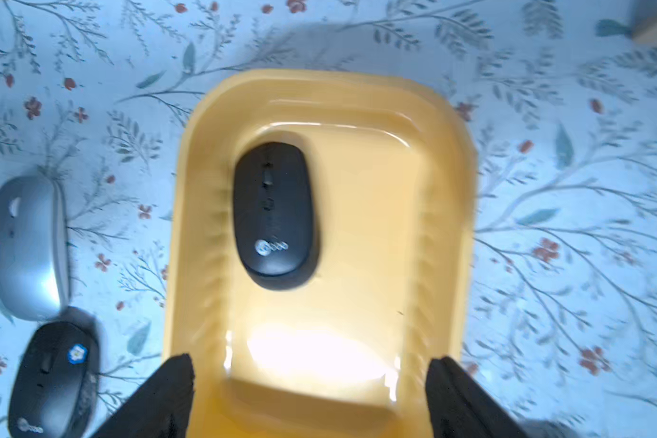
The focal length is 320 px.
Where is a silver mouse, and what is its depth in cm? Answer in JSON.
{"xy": [26, 219], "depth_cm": 25.2}
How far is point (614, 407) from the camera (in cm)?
22.3
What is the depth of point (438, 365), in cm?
8.9
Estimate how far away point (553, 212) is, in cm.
22.6
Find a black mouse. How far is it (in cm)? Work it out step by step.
Location: (271, 201)
Edge pixels: (234, 222), (314, 210)
Size in pixels = sqrt((314 - 234)^2 + (222 - 210)^2) = 81 px
True size: about 5.6 cm
Depth = focal length * true size / size in pixels = 320 * 5.6 / 81 = 22.1 cm
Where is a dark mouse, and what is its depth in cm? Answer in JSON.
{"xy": [55, 390], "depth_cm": 24.7}
